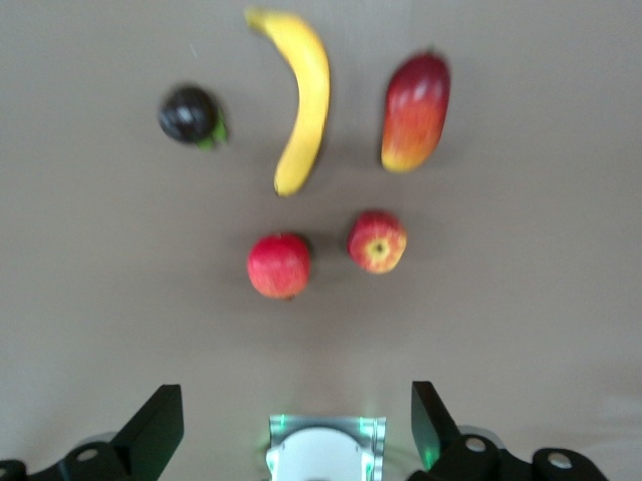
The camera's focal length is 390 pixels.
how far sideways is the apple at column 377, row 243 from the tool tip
right: 70 millimeters
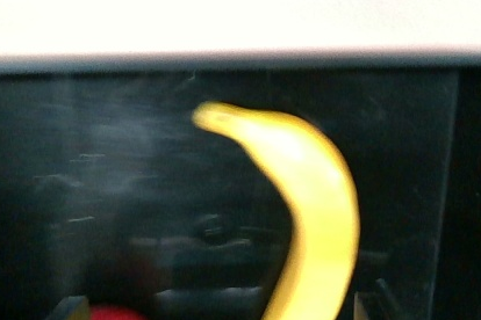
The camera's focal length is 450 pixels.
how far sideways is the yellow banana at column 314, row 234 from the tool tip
right: 45 millimeters
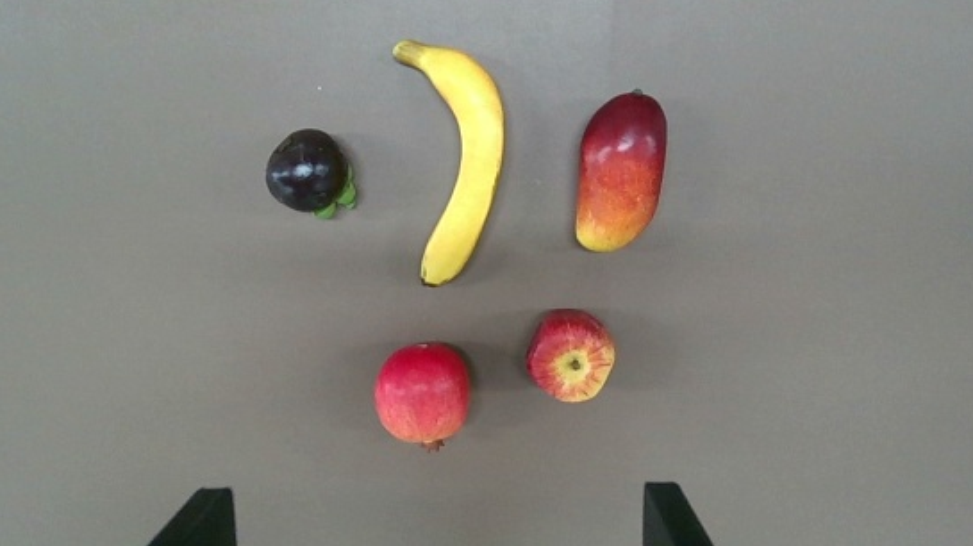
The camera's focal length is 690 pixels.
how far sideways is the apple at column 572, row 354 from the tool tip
right: 74 millimeters
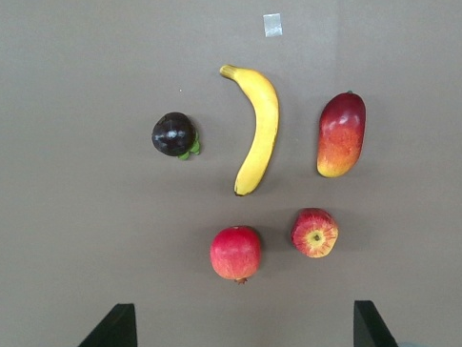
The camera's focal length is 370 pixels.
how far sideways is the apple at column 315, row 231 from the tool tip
right: 74 millimeters
